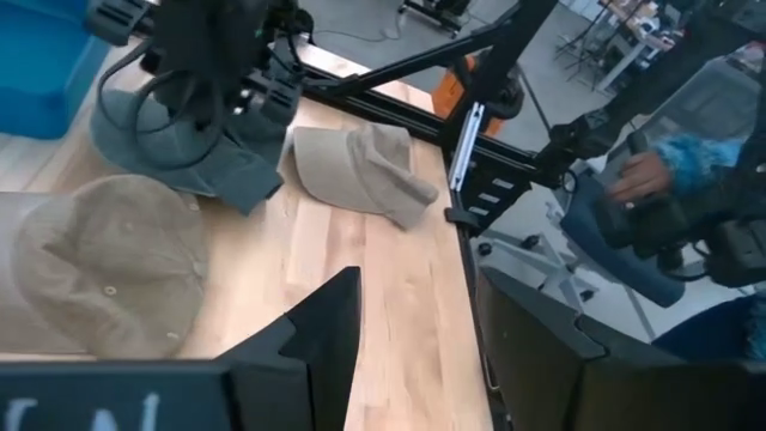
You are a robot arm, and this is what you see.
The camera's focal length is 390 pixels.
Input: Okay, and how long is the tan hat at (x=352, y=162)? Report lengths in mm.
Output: Approximately 201 millimetres
